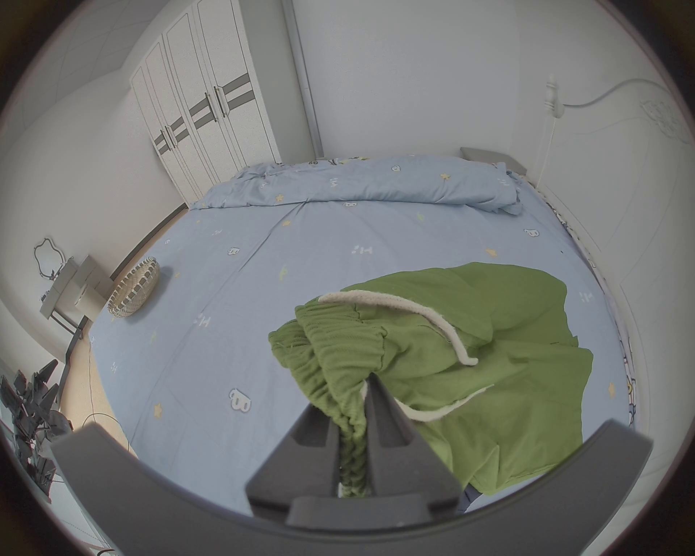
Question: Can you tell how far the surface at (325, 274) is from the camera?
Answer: The camera is 42.5 centimetres from the surface at (325, 274).

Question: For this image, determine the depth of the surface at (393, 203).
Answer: I'd estimate 60.1 centimetres.

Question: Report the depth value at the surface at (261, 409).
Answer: The depth is 24.9 centimetres.

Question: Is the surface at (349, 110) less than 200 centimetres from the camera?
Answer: yes

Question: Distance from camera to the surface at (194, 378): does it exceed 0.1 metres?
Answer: yes

